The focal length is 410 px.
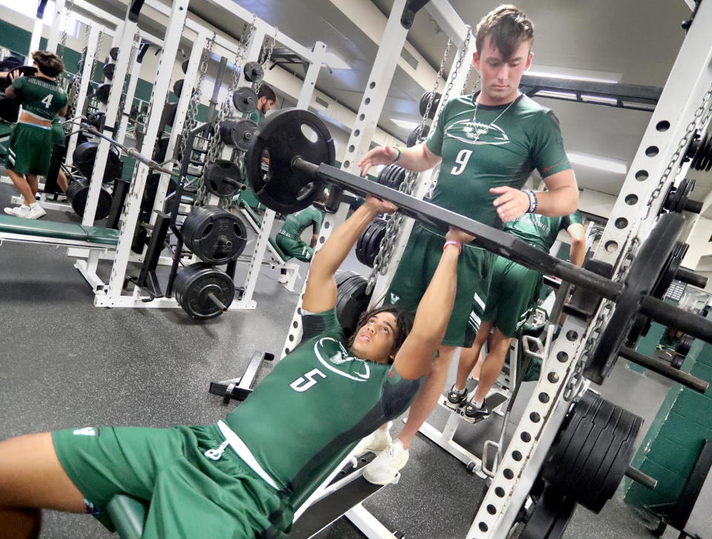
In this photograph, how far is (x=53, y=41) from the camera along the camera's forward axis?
4.73 metres

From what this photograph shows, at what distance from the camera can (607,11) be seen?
11.2ft

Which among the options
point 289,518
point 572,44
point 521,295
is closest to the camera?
point 289,518

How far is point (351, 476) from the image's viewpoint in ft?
4.99

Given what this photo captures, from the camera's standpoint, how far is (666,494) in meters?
2.26

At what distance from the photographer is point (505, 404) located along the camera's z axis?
3.40 meters

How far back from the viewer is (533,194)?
3.70 ft

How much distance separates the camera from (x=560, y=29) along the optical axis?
3891 mm

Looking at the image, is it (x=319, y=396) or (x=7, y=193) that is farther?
(x=7, y=193)

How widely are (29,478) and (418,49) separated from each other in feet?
19.5

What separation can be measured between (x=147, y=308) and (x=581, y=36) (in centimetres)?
449

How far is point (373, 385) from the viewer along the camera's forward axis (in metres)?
1.06

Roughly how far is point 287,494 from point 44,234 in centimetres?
236

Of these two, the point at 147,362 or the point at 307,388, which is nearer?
the point at 307,388

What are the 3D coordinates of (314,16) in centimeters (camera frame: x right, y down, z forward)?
(-53, -327, 536)

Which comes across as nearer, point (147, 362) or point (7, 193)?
point (147, 362)

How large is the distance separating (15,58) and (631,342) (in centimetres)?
775

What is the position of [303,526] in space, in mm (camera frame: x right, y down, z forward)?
(-157, 772, 1247)

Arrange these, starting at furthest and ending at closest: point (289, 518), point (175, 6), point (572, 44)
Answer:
point (572, 44), point (175, 6), point (289, 518)

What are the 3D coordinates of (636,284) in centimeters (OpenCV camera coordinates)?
(47, 2, 69)

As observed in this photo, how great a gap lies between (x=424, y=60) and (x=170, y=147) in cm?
411

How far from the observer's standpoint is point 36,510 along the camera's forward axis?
877 mm

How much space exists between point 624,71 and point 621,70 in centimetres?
3
